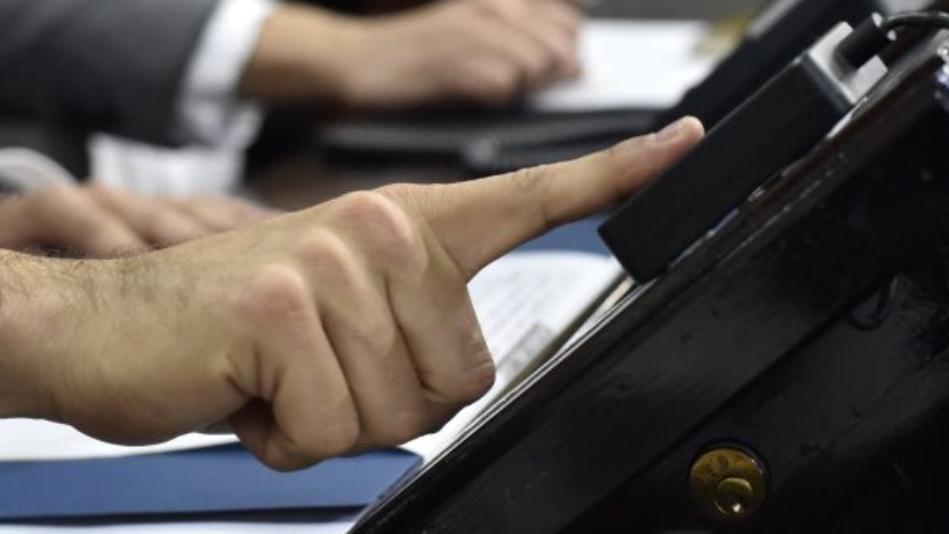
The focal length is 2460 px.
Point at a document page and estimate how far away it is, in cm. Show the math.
Pixel: (526, 320)
Opposite edges: (417, 453), (581, 254)
Apparent size = sqrt((581 - 417)**2 + (453 - 254)**2) = 258 px
Physical size ~ 7.4 cm
Distance from the camera = focal length * physical size / apparent size = 2460 * 7.4 / 258 = 70.6 cm
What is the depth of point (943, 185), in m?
0.518
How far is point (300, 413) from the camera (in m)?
0.569
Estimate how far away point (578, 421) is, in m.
0.552
